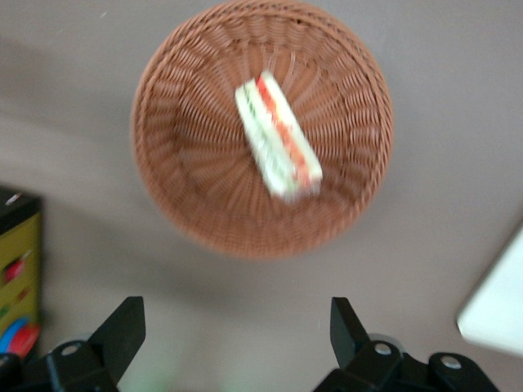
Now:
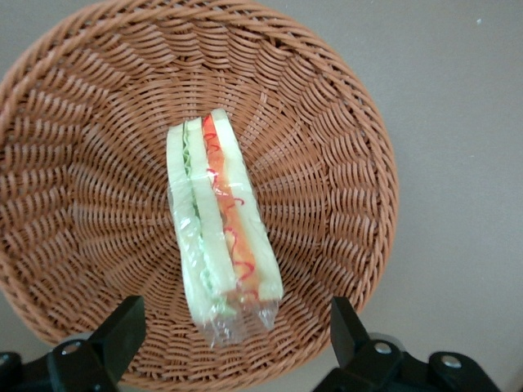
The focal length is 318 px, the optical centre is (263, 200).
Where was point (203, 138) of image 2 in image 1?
[258, 92]
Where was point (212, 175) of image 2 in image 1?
[270, 114]
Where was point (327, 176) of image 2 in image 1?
[343, 104]
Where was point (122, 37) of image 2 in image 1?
[201, 37]
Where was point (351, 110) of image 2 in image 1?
[353, 57]
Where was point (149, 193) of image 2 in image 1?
[228, 135]
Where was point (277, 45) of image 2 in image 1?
[298, 22]
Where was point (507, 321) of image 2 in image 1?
[492, 192]
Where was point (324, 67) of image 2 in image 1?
[331, 32]
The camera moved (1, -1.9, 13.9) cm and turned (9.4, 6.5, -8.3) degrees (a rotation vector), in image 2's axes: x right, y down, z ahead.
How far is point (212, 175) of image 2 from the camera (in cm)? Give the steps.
Same point in image 1: (270, 114)
Lens distortion: small
With the camera's turn undone = (270, 114) rotated by (-9.4, -6.5, 8.3) degrees = (243, 167)
Parallax in x = 243 − 212 = 31 px
Pixels from centre = 243 − 263 = -20 px
Depth = (focal length × move right − pixels from centre × move ahead) ÷ parallax = (318 × 1 − (-20) × 13.9) ÷ 31 = (318 − (-278)) ÷ 31 = 596 ÷ 31 = 19.2 cm
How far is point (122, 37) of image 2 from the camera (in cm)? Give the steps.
Same point in image 1: (201, 37)
Lens distortion: small
With the camera's turn undone = (201, 37) rotated by (-9.4, -6.5, 8.3) degrees = (188, 86)
Parallax in x = 188 − 122 = 66 px
Pixels from centre = 188 − 263 = -75 px
Depth = (focal length × move right − pixels from centre × move ahead) ÷ parallax = (318 × 1 − (-75) × 13.9) ÷ 66 = (318 − (-1042.5)) ÷ 66 = 1360.5 ÷ 66 = 20.6 cm
